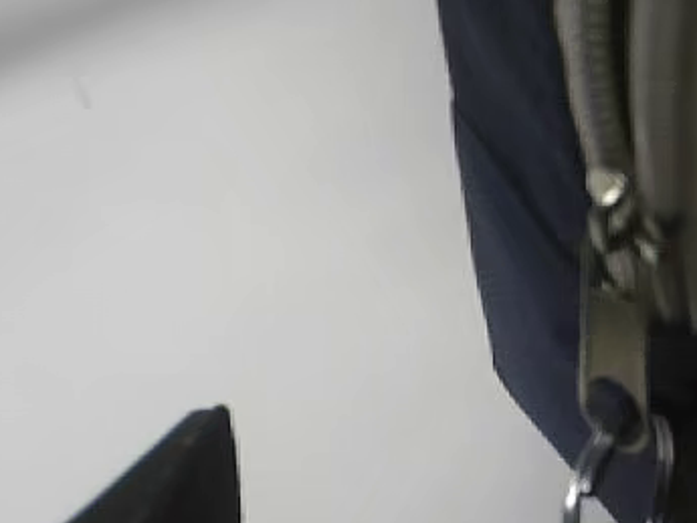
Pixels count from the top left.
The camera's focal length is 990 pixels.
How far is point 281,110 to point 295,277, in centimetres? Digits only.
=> 8.4
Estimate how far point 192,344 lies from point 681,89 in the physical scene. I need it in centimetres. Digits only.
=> 20.3
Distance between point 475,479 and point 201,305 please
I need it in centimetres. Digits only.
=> 10.1
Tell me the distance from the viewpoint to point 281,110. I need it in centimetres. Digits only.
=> 33.8
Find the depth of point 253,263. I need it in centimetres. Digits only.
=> 28.4
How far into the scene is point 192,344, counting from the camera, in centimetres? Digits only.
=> 26.7
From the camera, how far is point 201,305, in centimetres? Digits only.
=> 27.7
